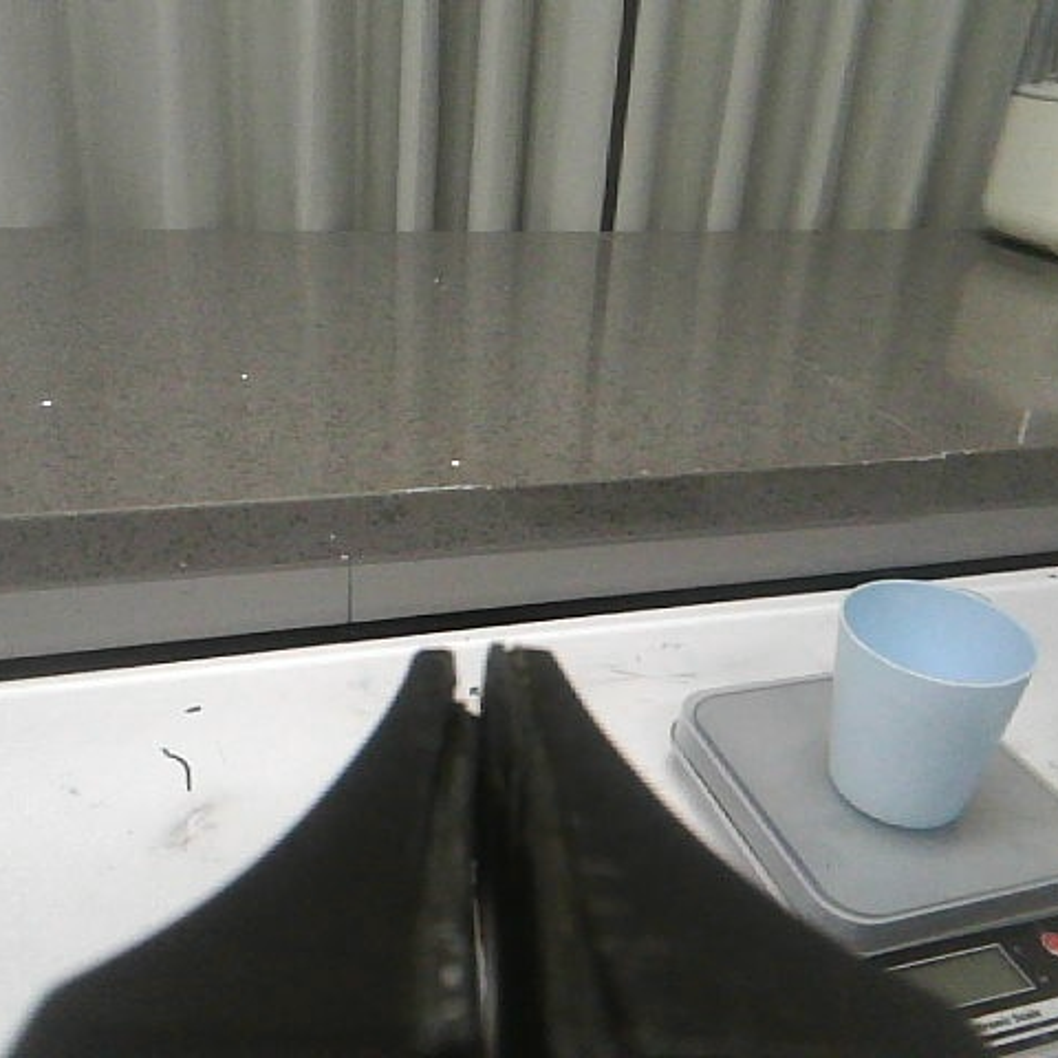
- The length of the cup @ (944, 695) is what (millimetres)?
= 101
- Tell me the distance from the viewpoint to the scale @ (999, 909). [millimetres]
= 430
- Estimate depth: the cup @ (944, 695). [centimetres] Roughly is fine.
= 41
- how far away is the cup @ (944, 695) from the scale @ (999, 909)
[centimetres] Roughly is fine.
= 9
